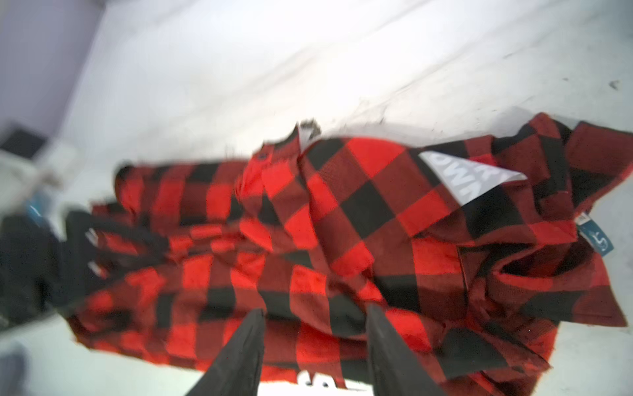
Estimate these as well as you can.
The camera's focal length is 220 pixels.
How far left or right of the fingertips is the fabric at column 321, row 231? Roughly is fine.
Answer: Right by 1 cm
Tell me the along-axis distance from the gripper's tips to the fabric at column 321, row 231. Roughly is fine.
Answer: 11 cm
